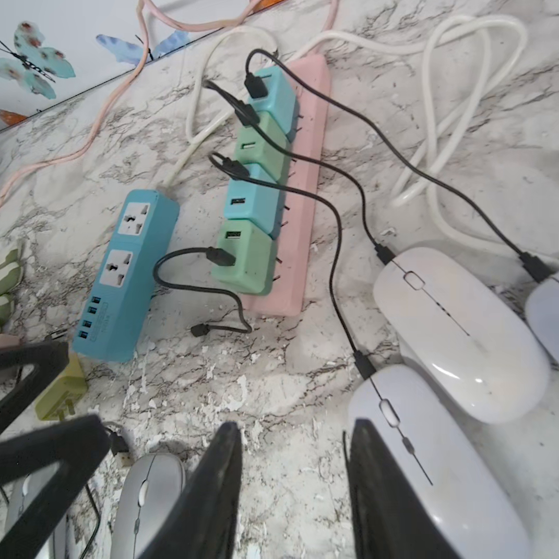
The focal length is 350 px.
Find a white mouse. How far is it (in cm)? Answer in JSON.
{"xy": [465, 335], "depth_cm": 19.9}
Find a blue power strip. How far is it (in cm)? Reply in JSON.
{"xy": [107, 331], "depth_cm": 31.5}
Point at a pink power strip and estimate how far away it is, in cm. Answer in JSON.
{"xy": [284, 301], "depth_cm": 25.5}
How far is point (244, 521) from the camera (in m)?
0.24
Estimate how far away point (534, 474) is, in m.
0.19
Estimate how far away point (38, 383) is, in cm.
17.3
